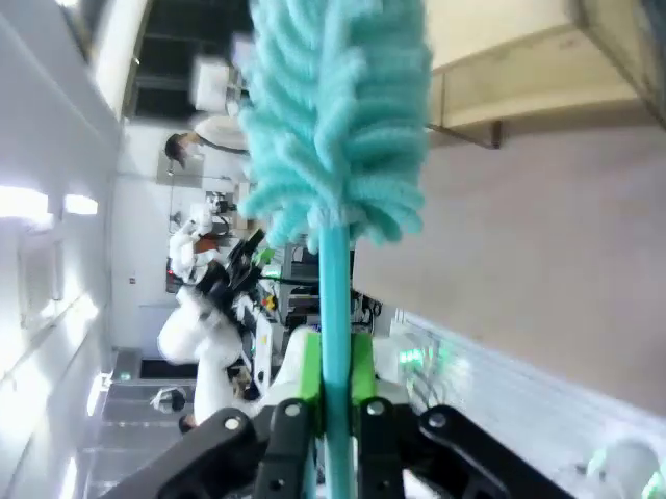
camera depth of the spot at x=47, y=75	2047 millimeters.
depth reading for the spot at x=41, y=403	2213 millimeters.
spatial distance the spot at x=533, y=334 to the spot at x=41, y=403	3314 millimeters.
less depth (the spot at x=578, y=22 vs the spot at x=542, y=224)	The spot at x=578, y=22.
estimated depth of the spot at x=533, y=334	636 millimeters.
further back: the spot at x=85, y=200 or the spot at x=626, y=395	The spot at x=85, y=200.
d(the spot at x=85, y=200, the spot at x=626, y=395)	4844 millimeters.
